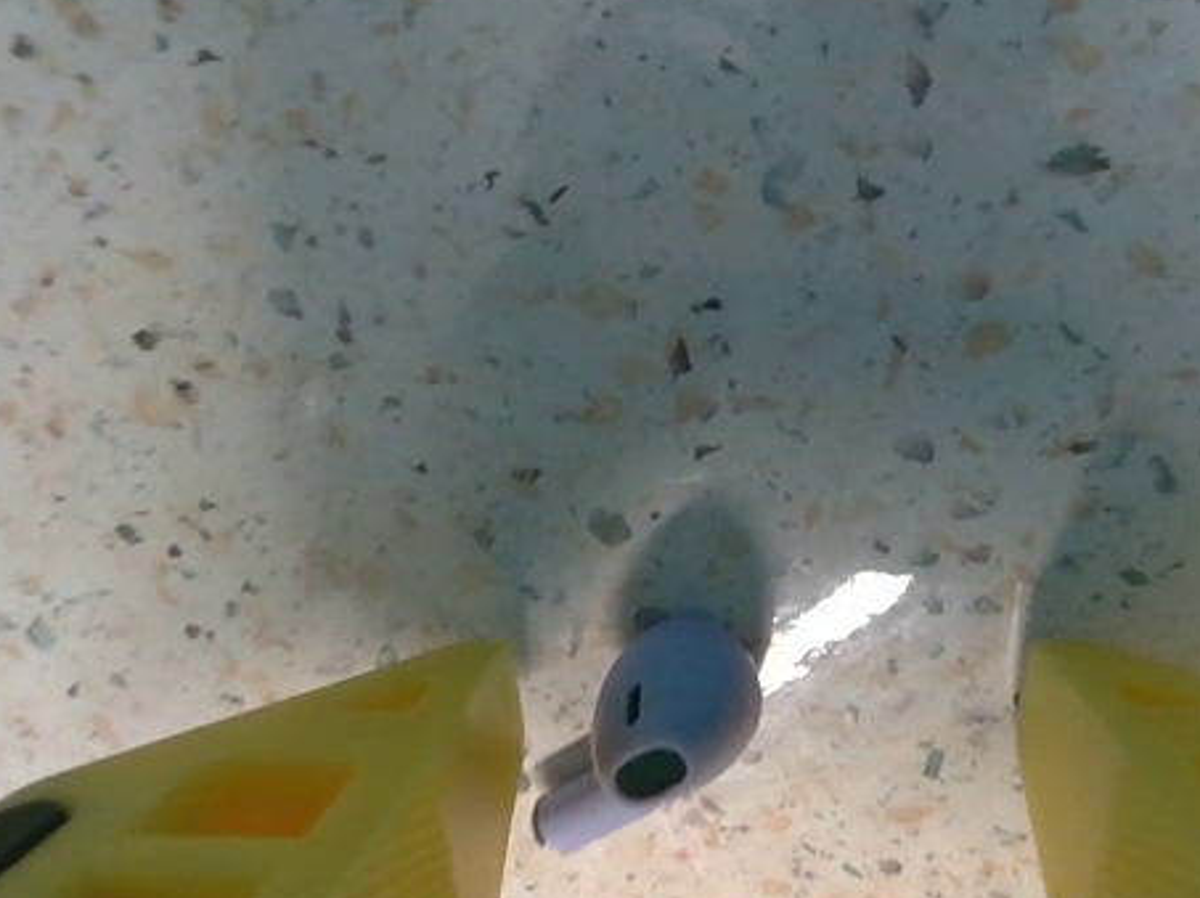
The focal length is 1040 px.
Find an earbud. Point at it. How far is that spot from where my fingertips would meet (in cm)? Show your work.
Where the fingertips would meet: pixel (768, 695), depth ≈ 9.3 cm
Earbud: pixel (676, 721), depth ≈ 8.5 cm
Forward = object depth - fingertip depth = 8.5 - 9.3 = -0.8 cm
Right of the fingertips ≈ -0.8 cm
Down from the fingertips ≈ -0.1 cm
Total distance = √(forward² + right² + down²) = √((-0.8)² + (-0.8)² + (-0.1)²) = 1.1 cm
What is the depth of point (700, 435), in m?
0.09
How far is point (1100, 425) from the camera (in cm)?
8.3
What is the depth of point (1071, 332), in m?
0.08
